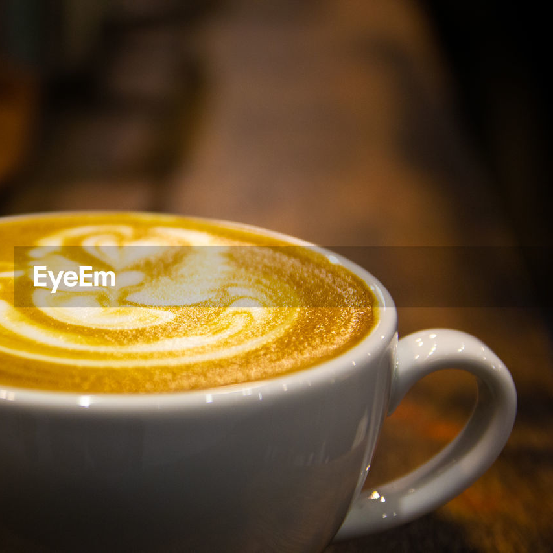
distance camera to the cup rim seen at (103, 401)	164 millimetres.
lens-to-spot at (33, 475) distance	167 millimetres.
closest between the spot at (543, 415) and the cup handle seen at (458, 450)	The cup handle seen at (458, 450).
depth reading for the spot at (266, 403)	169 millimetres.
